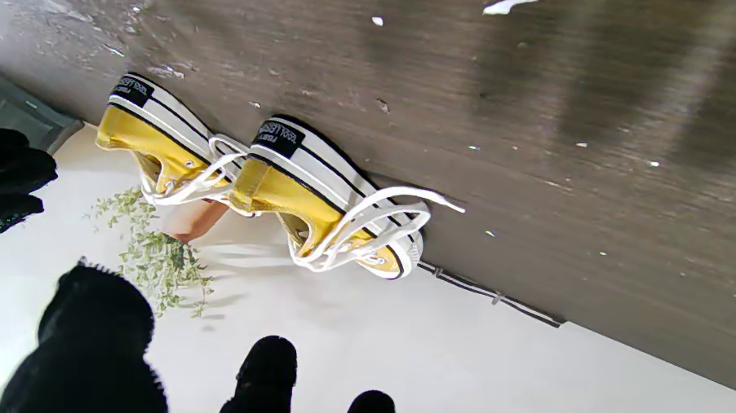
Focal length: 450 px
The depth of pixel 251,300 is 55 cm.
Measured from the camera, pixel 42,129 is 75 cm away.
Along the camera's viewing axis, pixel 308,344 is 51 cm out.
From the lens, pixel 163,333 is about 55 cm away.
